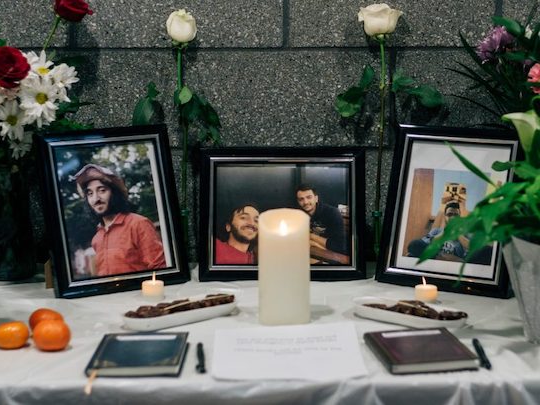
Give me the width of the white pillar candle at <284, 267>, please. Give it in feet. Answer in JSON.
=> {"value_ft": 0.3}
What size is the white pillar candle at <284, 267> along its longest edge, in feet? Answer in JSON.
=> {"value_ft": 0.7}
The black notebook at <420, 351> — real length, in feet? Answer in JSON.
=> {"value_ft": 0.6}
